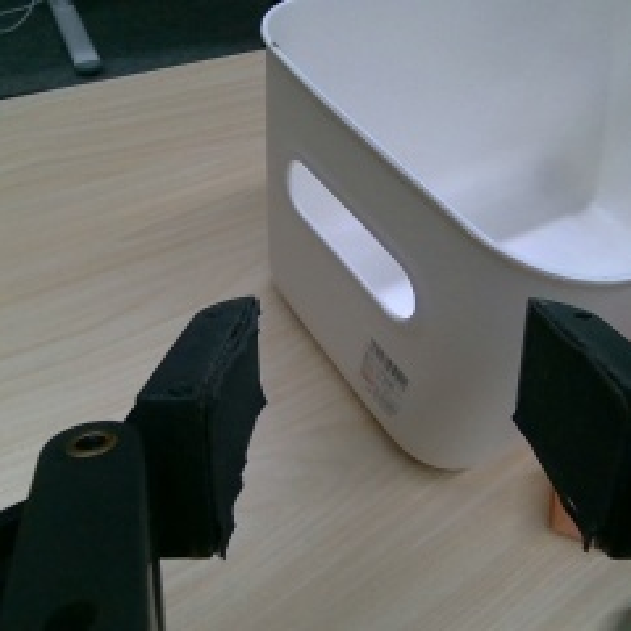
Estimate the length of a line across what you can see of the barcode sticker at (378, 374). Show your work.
Real size: about 2.5 cm
Opposite edges: (364, 357), (402, 401)
Size in pixels = sqrt((402 - 364)^2 + (401 - 357)^2) = 58 px
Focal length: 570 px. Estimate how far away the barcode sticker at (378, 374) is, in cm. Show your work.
Depth = focal length * real size / size in pixels = 570 * 2.5 / 58 = 24.6 cm
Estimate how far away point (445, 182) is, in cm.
38.5
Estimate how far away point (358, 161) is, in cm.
18.9
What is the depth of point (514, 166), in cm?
40.9
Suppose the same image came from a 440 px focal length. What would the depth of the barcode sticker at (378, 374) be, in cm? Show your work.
Depth = focal length * real size / size in pixels = 440 * 2.5 / 58 = 19.0 cm
